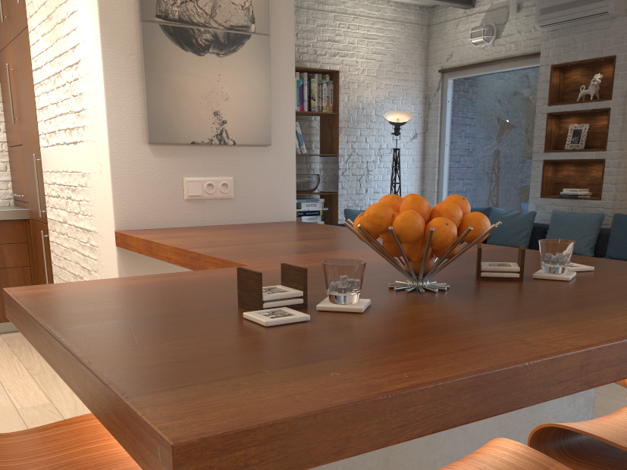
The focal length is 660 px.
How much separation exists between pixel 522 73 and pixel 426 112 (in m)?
1.40

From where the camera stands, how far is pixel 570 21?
6365mm

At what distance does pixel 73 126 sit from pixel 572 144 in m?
4.83

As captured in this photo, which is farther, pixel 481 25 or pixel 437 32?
pixel 437 32

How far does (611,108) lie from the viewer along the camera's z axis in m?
6.19

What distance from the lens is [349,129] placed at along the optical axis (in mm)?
7876

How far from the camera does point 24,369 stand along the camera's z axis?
3.98 metres

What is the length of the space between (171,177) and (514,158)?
5118mm

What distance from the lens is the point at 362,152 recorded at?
800 cm

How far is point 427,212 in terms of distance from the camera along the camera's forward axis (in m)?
1.49

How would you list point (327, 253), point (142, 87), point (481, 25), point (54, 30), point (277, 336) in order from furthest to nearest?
point (481, 25)
point (54, 30)
point (142, 87)
point (327, 253)
point (277, 336)

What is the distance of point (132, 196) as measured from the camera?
3160 mm

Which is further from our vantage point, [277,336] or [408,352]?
[277,336]

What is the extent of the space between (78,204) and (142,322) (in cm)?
261

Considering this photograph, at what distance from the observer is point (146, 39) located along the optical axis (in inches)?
123

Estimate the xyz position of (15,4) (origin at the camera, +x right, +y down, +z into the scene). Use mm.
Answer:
(-1914, -1461, 4502)

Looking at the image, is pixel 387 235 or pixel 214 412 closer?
pixel 214 412

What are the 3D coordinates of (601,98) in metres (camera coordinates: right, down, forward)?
(2.61, -1.21, 6.28)

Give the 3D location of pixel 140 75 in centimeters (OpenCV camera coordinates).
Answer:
(-79, -72, 315)

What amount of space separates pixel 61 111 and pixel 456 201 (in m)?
2.85

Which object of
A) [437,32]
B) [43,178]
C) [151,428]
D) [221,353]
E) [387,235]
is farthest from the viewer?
[437,32]

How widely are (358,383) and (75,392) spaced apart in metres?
0.48

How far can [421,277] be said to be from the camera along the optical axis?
5.10 ft
